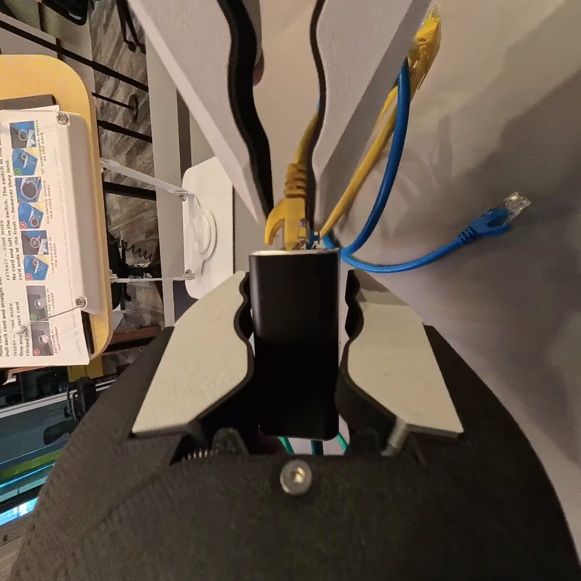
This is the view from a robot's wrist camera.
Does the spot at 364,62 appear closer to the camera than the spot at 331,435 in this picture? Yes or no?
Yes
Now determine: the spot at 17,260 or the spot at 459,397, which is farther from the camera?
The spot at 17,260
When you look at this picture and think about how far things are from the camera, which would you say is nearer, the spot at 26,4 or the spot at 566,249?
The spot at 566,249
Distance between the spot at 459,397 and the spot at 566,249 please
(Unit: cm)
About 14.9 cm
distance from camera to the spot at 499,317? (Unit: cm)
About 17.0 cm
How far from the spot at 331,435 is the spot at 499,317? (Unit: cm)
About 15.3 cm
